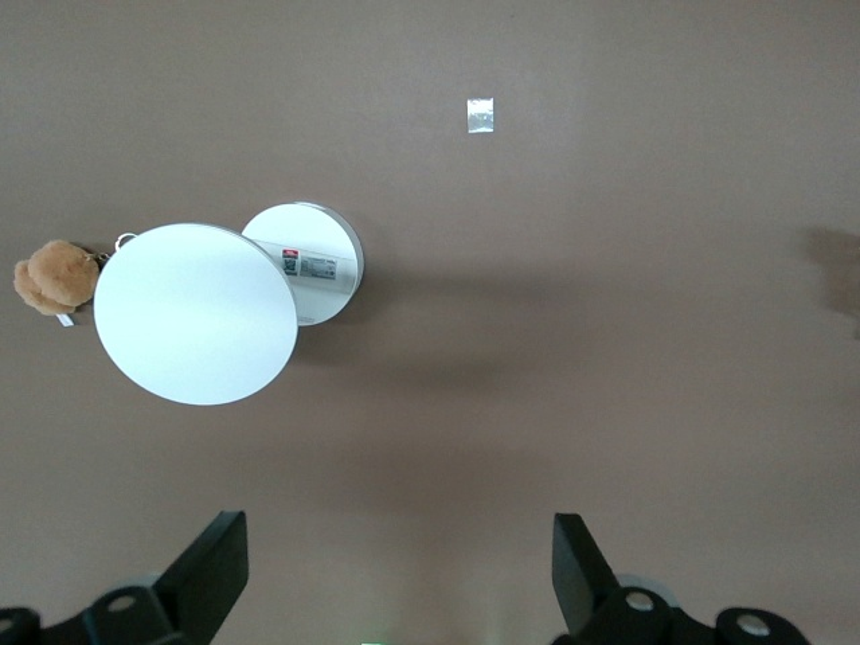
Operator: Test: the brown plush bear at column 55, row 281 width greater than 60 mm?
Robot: Yes
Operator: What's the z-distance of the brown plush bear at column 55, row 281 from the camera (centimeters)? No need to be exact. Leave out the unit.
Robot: 49
